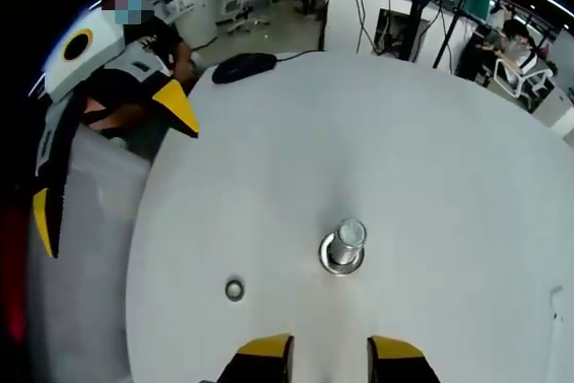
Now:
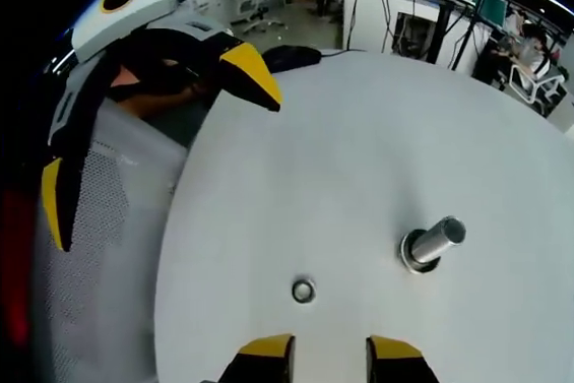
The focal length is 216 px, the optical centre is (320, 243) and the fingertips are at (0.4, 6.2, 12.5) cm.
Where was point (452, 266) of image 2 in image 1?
[375, 265]
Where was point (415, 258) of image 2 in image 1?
[333, 260]
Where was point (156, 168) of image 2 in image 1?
[124, 182]
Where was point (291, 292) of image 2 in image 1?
[224, 291]
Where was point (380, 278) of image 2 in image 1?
[301, 279]
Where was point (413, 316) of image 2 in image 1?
[335, 316]
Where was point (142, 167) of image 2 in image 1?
[111, 182]
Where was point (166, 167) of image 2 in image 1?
[132, 180]
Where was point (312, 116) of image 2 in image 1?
[257, 124]
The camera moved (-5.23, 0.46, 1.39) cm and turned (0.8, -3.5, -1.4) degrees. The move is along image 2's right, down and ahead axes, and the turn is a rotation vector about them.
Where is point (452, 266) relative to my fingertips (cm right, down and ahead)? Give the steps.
In image 1: (375, 265)
Lens distortion: too large to triangulate
Depth ≈ 16.6 cm
Right of the camera ≈ 11.7 cm
Down from the camera ≈ 2.0 cm
Offset = (right, down, depth) - fingertips = (11.7, 2.0, 16.6) - (0.4, 6.2, 12.5) = (11.3, -4.2, 4.1) cm
Between the fingers? no
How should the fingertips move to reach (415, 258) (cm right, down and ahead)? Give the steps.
In image 1: (333, 260)
Lens distortion: too large to triangulate
Depth ≈ 15.5 cm
Right of the camera ≈ 7.3 cm
Down from the camera ≈ 1.1 cm
Offset = (right, down, depth) - fingertips = (7.3, 1.1, 15.5) - (0.4, 6.2, 12.5) = (6.9, -5.1, 3.0) cm
Between the fingers? no
